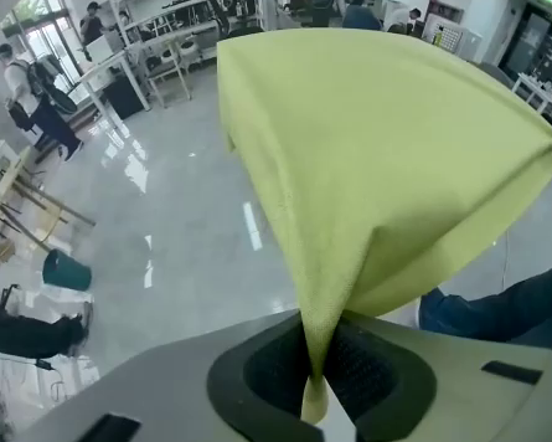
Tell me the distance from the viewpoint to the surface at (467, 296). 3 feet.
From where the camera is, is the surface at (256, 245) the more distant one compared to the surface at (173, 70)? No.
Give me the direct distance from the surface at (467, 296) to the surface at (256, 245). 6 feet.
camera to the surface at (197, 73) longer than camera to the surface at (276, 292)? Yes.
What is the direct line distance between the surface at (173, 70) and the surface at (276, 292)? 10 feet.
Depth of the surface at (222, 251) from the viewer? 5 feet.
